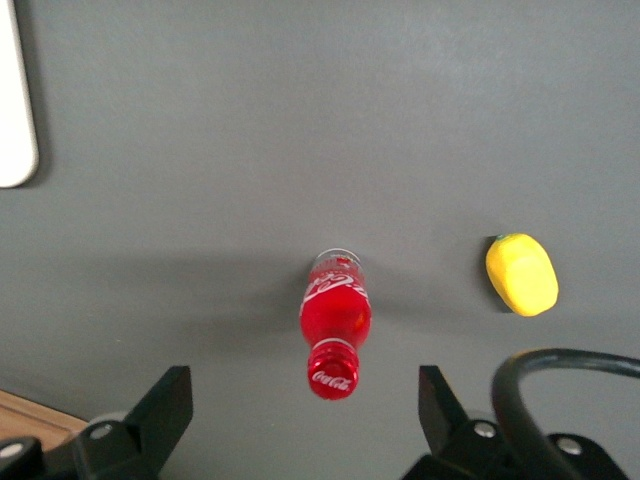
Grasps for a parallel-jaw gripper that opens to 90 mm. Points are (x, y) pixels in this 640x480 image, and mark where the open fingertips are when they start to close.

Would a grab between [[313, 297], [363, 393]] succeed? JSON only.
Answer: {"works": true}

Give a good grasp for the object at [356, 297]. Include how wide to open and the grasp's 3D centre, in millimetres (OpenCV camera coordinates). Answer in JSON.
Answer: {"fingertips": [[298, 374], [375, 328]], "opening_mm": 51, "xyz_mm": [7, 62, 212]}

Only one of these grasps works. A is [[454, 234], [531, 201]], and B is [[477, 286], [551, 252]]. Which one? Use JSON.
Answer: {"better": "B", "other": "misses"}

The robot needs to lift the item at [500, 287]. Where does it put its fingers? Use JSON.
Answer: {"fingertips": [[480, 285], [548, 252]]}

